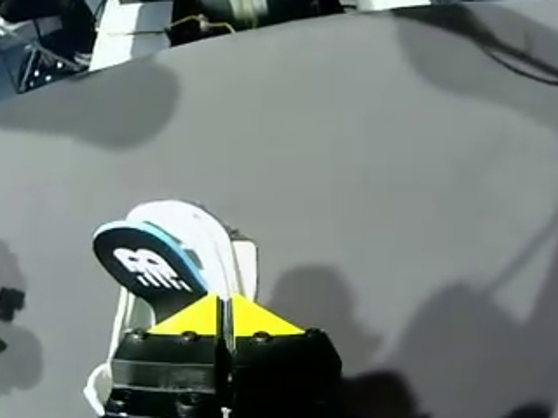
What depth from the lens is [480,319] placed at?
11.30 inches

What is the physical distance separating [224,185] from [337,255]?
13.0cm

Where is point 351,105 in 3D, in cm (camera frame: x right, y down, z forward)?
(7.8, -10.8, 37.7)

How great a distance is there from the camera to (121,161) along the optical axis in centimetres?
39.0

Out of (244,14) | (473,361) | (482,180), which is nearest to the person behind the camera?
(473,361)

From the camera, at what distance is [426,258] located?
31.4 centimetres

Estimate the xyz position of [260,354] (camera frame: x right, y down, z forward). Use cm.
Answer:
(-0.4, 3.7, 8.7)

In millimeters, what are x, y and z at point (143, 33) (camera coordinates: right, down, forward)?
(-318, -413, 764)

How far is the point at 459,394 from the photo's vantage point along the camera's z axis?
26.7 centimetres

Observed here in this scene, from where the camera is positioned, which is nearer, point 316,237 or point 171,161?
point 316,237

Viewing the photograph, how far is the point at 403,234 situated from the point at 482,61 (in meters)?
0.24

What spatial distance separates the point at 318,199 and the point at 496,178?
0.19m

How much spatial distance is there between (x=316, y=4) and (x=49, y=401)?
2.931 feet

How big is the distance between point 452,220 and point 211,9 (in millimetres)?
699

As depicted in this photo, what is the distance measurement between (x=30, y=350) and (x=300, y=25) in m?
0.51

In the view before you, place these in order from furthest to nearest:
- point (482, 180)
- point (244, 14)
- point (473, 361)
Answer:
point (244, 14)
point (482, 180)
point (473, 361)

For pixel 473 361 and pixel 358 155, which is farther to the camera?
pixel 358 155

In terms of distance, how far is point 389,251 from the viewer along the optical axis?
0.32 meters

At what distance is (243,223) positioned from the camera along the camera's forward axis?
347mm

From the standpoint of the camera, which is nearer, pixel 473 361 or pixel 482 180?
pixel 473 361

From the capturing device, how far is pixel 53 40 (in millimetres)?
1576

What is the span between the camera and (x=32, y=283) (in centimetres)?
34.8

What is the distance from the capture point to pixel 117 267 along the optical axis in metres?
0.23
